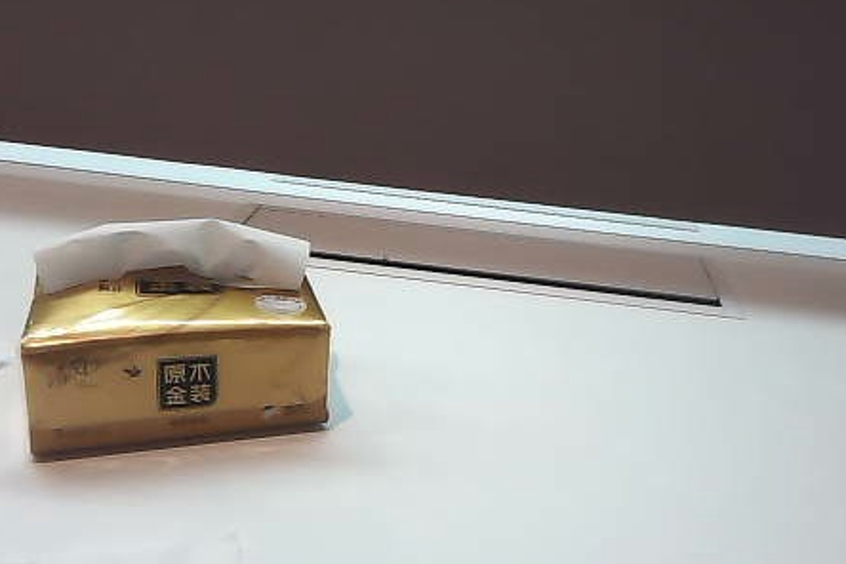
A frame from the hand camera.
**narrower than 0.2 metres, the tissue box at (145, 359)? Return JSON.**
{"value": true}

